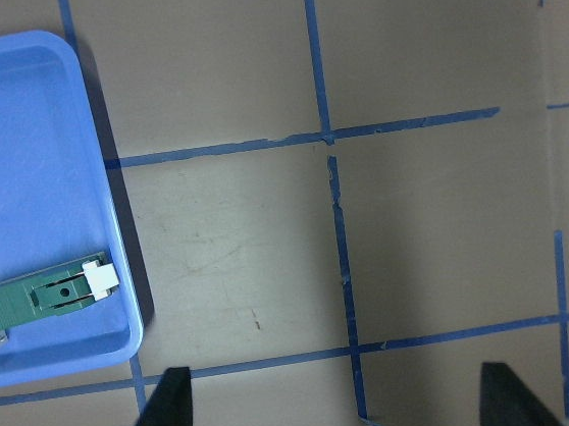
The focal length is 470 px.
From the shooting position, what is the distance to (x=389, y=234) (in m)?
0.511

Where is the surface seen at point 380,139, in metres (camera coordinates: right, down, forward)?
(0.101, -0.078, 0.494)

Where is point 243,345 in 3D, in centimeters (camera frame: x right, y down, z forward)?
(-4.5, 14.7, 52.5)

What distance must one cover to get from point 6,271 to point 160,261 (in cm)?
15.8

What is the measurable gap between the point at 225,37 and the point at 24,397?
0.444 m

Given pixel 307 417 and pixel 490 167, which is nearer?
pixel 490 167

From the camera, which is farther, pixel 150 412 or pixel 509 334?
pixel 509 334

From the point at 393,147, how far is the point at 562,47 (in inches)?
8.11

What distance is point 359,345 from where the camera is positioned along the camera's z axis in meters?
0.530

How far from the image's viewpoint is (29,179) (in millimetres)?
486

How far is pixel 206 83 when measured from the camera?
1.569 feet

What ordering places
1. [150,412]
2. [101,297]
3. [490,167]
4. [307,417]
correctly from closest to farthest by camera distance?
[150,412], [101,297], [490,167], [307,417]

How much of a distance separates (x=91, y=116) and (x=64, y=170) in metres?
0.070

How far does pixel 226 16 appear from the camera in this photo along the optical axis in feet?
1.537

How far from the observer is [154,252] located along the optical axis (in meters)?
0.505

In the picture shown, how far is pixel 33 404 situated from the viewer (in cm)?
52.8

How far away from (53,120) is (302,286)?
0.307 meters

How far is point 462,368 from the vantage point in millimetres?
539

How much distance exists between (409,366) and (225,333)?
8.28 inches

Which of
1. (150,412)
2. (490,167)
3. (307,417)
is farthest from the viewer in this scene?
(307,417)

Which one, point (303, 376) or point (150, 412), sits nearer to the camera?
point (150, 412)

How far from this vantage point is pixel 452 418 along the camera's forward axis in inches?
21.59

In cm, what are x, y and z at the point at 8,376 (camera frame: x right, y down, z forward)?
(-28.2, 16.8, 49.2)
